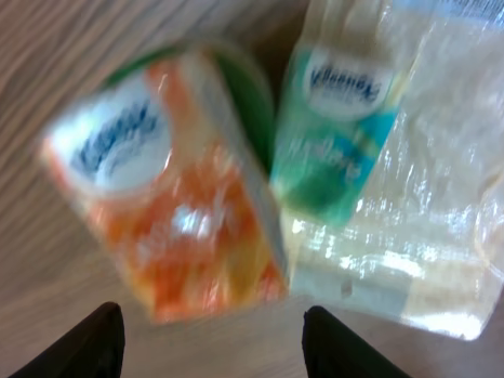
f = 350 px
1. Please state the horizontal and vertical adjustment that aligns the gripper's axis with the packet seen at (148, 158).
Left: 0.018 metres, then up: 0.041 metres.
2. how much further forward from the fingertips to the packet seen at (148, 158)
About 0.017 metres.
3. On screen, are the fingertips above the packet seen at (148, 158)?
No.
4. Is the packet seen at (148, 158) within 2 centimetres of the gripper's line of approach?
No.
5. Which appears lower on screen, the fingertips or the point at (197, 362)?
The point at (197, 362).
